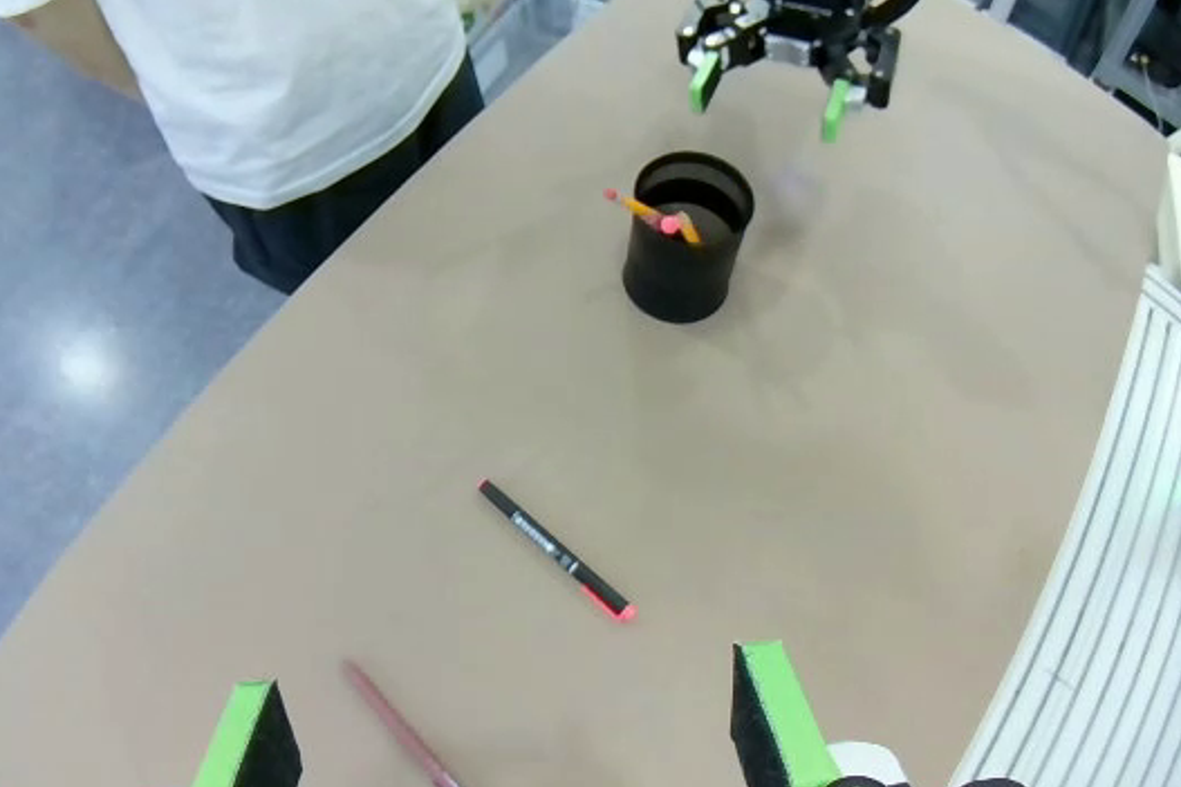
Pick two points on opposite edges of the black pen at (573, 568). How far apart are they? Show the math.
Real size ≈ 13.2 cm
Opposite edges: (481, 488), (630, 617)
Apparent size = √((630 − 481)² + (617 − 488)²) = 197 px
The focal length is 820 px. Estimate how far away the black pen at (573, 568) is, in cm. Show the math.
Depth = focal length × real size ÷ apparent size = 820 × 13.2 ÷ 197 = 54.9 cm
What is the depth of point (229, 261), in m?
1.803
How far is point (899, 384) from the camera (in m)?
0.568
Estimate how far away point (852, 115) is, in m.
0.671
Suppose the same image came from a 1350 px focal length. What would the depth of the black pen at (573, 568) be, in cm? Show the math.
Depth = focal length × real size ÷ apparent size = 1350 × 13.2 ÷ 197 = 90.5 cm
